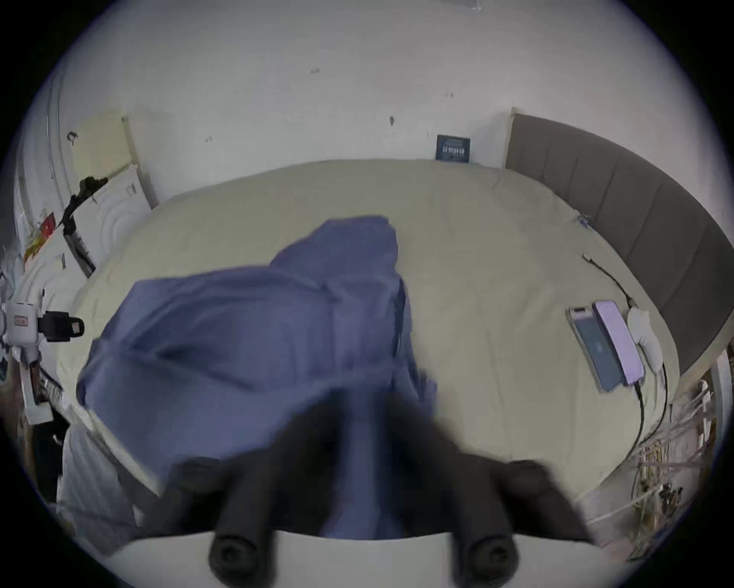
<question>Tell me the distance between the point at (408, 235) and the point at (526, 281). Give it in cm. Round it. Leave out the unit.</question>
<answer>22</answer>
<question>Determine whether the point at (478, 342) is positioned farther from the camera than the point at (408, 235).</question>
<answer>No.</answer>
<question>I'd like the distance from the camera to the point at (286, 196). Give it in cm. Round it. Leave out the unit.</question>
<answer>55</answer>
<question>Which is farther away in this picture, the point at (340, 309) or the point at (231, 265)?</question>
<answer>point at (231, 265)</answer>
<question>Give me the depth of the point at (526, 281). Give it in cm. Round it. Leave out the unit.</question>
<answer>29</answer>
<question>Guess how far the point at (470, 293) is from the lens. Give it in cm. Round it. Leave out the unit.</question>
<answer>28</answer>
